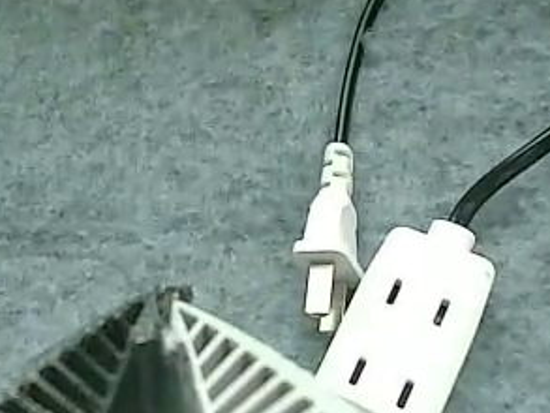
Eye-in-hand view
### I'd like the distance from the camera to the loose white two-prong plug at pixel (329, 239). (in cm) Roughly is fine. Tell me briefly.
22 centimetres or so.

### Is the spot at pixel (457, 177) farther from the camera than the spot at pixel (400, 389), or is it the other way around? Answer in a sentence.
The spot at pixel (457, 177) is deeper.

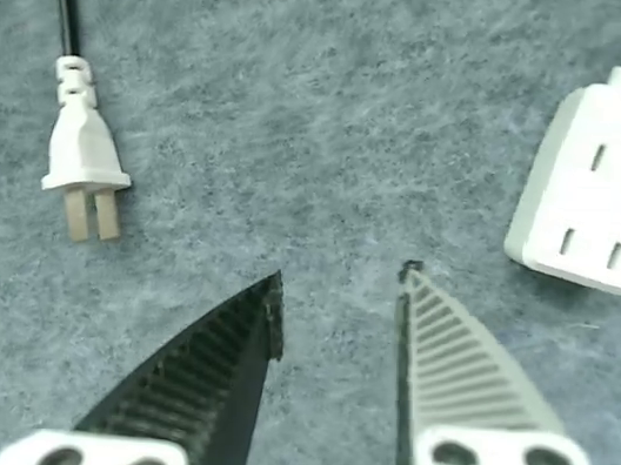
### I'd like the distance from the camera to the white socket at pixel (600, 195). (in cm) Roughly is fine. Tell me briefly.
13 centimetres or so.

### Is the spot at pixel (254, 137) farther from the camera than the spot at pixel (618, 229), or is it the other way around? Answer in a sentence.
The spot at pixel (254, 137) is deeper.

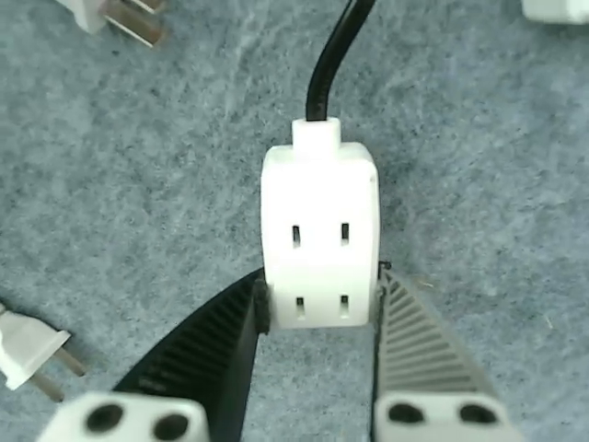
### I'd like the distance from the camera to the held outlet block at pixel (318, 230). (in cm) Roughly is fine. Tell me briefly.
11 centimetres or so.

### Is the spot at pixel (363, 211) farther from the camera than the spot at pixel (479, 230), or is it the other way around? Answer in a sentence.
The spot at pixel (479, 230) is deeper.

